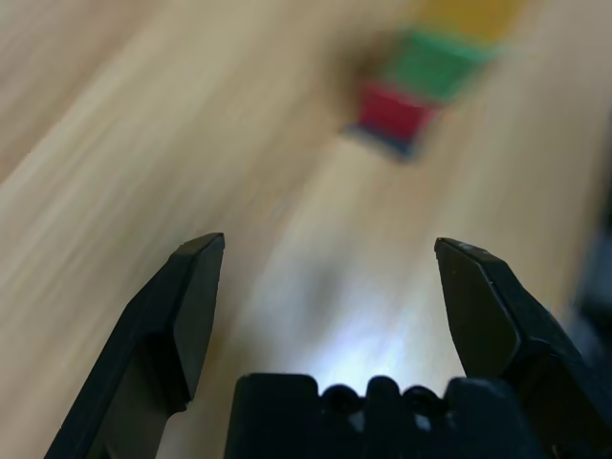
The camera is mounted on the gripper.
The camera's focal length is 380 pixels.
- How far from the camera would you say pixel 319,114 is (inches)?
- 9.2 inches, roughly.
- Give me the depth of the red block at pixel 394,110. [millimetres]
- I'd estimate 208 millimetres.
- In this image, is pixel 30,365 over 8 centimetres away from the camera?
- yes
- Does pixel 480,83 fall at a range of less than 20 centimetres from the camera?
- no
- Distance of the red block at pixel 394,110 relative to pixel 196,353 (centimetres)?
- Roughly 16.9 centimetres in a straight line.
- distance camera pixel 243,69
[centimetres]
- It's 23.2 centimetres away.
